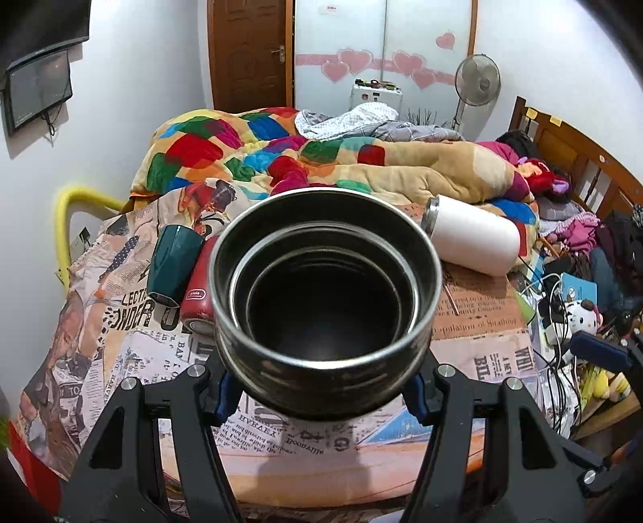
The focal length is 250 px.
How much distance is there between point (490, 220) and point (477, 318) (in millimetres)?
124

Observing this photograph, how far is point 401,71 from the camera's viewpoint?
1504mm

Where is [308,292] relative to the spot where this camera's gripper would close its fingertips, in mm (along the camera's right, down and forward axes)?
(-6, -18, -5)

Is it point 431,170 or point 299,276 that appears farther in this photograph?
point 431,170

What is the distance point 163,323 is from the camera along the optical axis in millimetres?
255

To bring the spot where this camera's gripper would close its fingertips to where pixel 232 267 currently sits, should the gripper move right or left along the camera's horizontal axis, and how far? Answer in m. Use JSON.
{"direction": "left", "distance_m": 0.034}

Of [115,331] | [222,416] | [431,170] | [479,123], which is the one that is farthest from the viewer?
[479,123]

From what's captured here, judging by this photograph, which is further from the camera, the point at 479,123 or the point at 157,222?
the point at 479,123

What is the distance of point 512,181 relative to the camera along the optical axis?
0.550 m

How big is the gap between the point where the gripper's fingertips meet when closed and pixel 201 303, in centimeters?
14.1

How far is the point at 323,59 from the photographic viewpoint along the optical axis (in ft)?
4.859

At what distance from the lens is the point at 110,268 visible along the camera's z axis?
1.271 feet

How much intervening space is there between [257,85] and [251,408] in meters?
2.769

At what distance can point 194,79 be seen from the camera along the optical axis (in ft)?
5.723

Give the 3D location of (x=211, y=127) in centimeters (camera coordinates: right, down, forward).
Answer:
(-36.6, -43.8, 67.9)

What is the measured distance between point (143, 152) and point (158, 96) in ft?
1.688

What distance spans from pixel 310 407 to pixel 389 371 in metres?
0.027

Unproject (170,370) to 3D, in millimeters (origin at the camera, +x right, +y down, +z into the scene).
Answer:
(-168, 123, 216)

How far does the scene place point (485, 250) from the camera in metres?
0.261

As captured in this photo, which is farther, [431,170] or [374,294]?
[431,170]

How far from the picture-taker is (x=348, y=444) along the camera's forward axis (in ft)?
0.582

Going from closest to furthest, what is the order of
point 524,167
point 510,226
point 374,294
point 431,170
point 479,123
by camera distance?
point 374,294, point 510,226, point 431,170, point 524,167, point 479,123

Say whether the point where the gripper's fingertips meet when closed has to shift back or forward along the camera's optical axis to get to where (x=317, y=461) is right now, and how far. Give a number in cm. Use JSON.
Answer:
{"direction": "forward", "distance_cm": 3.6}

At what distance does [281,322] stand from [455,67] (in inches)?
94.33

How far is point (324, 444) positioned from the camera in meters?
0.177

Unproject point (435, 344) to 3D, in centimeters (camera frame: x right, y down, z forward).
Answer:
(12.5, 9.4, 24.1)

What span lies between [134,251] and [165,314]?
1.076ft
